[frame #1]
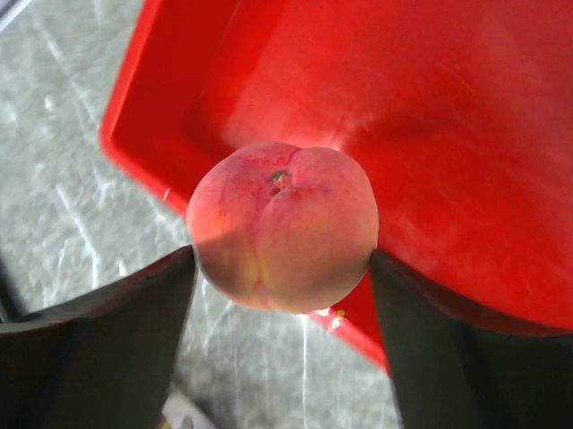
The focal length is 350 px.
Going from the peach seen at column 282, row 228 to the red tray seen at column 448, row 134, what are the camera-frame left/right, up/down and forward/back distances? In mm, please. 114 mm right, 61 mm up, 124 mm forward
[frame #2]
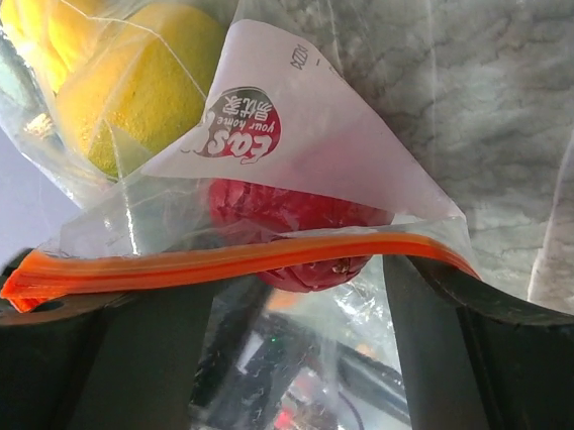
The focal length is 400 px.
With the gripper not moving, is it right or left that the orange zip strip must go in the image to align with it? right
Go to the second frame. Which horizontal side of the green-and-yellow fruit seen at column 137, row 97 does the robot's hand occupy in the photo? right
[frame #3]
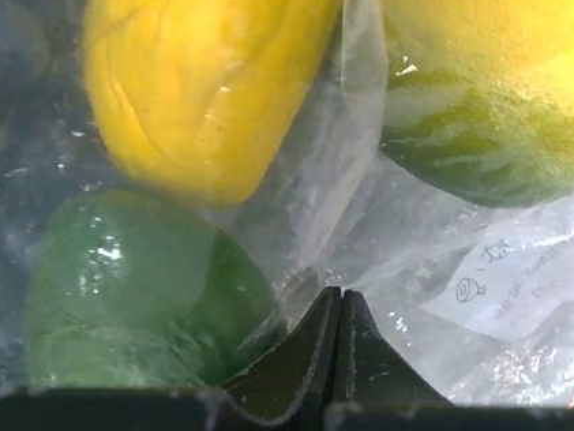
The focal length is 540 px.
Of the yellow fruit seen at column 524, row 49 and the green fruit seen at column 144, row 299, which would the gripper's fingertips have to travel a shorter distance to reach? the green fruit
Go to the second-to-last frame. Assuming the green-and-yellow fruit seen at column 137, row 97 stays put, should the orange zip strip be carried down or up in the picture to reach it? up
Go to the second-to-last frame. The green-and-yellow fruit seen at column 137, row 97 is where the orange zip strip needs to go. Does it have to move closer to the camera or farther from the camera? farther
